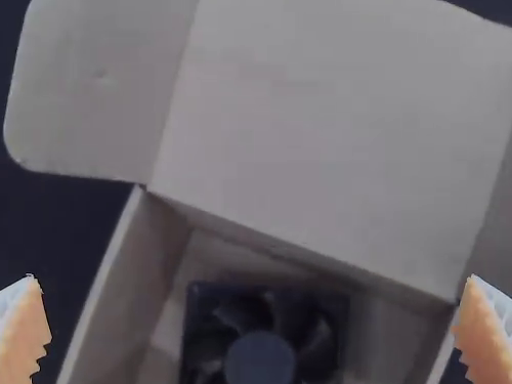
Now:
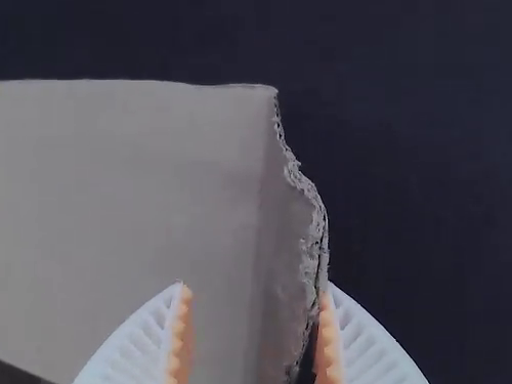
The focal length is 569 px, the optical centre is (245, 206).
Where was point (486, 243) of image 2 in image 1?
out of view
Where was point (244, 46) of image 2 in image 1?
out of view
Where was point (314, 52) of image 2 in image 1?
out of view
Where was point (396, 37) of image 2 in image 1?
out of view
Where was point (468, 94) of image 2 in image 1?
out of view
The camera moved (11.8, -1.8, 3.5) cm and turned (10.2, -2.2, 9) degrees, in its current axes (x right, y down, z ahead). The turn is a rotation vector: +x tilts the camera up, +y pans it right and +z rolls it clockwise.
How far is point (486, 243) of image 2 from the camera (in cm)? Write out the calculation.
Match in image 1: out of view, so can't triangulate
Estimated depth ≈ 28.0 cm
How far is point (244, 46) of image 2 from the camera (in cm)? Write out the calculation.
Match in image 1: out of view, so can't triangulate
Estimated depth ≈ 38.1 cm
